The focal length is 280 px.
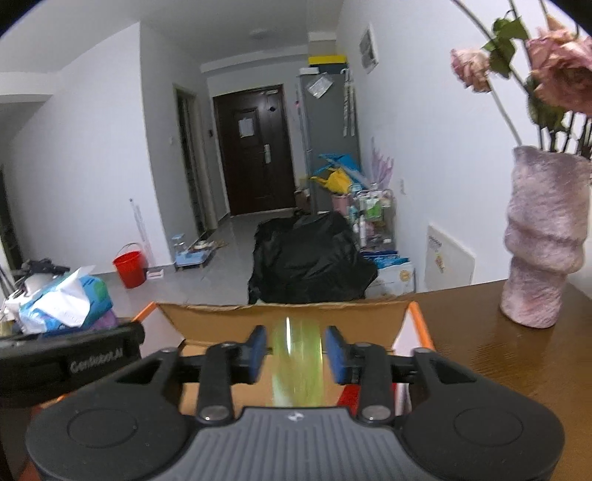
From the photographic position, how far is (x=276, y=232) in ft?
4.481

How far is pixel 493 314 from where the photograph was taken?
0.327 metres

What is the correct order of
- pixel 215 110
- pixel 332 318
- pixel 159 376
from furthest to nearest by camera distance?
pixel 215 110 → pixel 332 318 → pixel 159 376

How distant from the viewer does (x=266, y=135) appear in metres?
4.066

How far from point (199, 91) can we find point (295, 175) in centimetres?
208.8

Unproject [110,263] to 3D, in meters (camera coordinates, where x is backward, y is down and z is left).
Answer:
(-2.515, -0.040, 2.036)

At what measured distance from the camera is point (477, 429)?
1.70 inches

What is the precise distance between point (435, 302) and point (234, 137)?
444.5cm

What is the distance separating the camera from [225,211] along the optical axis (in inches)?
178.20

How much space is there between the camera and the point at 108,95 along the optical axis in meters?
1.821

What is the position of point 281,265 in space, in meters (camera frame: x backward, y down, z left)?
(-1.341, -0.010, 0.075)

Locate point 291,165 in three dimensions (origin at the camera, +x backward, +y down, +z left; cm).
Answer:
(-427.0, -165.0, 9.6)

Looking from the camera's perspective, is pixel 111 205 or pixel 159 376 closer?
pixel 159 376

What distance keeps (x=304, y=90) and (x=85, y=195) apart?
2513mm

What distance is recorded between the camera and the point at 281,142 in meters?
4.117

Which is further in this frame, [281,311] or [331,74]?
[331,74]

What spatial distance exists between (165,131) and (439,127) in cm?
263.8

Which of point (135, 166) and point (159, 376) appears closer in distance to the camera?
point (159, 376)

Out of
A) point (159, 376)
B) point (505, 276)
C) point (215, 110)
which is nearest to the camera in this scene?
point (159, 376)

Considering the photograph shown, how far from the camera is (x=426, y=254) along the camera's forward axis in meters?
1.285

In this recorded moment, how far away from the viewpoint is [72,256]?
2.456 metres

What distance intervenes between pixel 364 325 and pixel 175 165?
10.077 ft

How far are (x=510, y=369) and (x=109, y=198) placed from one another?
304.0cm
